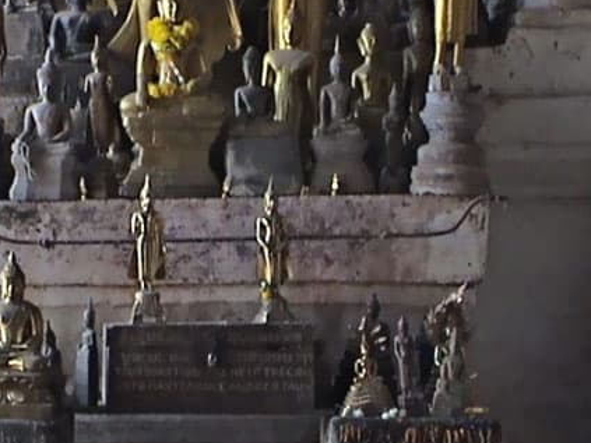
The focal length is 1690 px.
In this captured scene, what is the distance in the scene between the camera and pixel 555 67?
237 inches

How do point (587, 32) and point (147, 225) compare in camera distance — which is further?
point (587, 32)

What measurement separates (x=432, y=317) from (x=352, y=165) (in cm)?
90

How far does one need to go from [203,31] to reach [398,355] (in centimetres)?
169

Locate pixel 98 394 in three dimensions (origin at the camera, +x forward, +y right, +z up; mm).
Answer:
(4921, -575, -506)

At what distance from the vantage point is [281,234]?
5.05 m

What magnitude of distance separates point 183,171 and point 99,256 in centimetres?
42

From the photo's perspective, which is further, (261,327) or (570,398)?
(570,398)

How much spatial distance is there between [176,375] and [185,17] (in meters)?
1.40

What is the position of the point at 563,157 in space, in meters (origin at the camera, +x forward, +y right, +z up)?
(6.01, 0.94, 0.23)

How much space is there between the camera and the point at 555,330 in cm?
615

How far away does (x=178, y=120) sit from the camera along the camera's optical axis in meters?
5.54

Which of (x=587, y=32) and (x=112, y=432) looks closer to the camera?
(x=112, y=432)

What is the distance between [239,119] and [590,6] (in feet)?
4.61

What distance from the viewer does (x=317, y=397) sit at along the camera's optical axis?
493 cm

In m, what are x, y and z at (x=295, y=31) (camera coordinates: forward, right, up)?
(5.76, 0.00, 0.64)

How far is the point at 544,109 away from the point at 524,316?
29.4 inches

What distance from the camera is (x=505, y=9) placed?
6280 millimetres

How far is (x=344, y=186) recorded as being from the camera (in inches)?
217

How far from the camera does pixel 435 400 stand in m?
4.55

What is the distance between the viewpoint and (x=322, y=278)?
5354mm
